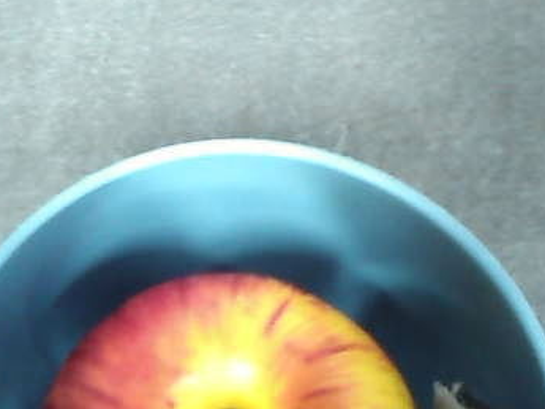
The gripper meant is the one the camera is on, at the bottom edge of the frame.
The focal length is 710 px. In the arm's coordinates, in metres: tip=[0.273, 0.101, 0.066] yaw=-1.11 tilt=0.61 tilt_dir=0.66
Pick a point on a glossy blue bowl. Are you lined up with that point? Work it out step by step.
Glossy blue bowl: pixel (157, 207)
Going straight down, the gripper lands at: (198, 405)
Offset right in the image ≈ -0.011 m
Offset up in the image ≈ 0.043 m
Image right, in the arm's axes = (cos(yaw), sin(yaw)) = (cos(-1.11), sin(-1.11)) = (0.445, -0.896)
Image up, in the arm's axes = (-sin(yaw), cos(yaw)) = (0.896, 0.445)
Move = offset right × image right + offset up × image up = -0.011 × (0.445, -0.896) + 0.043 × (0.896, 0.445) = (0.034, 0.029) m
Target = tip + move = (0.273, 0.101) + (0.034, 0.029) = (0.307, 0.130) m
Length of the move = √(0.034² + 0.029²) = 0.045 m
Lined up (within 0.02 m)? 0.045 ≥ 0.02, so no
